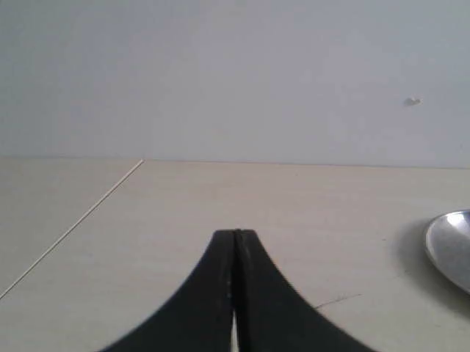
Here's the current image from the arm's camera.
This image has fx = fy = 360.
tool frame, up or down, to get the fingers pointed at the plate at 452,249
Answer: Shift down.
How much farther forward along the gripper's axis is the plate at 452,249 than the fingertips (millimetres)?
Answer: Something like 274 millimetres.
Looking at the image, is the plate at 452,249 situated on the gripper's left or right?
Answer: right
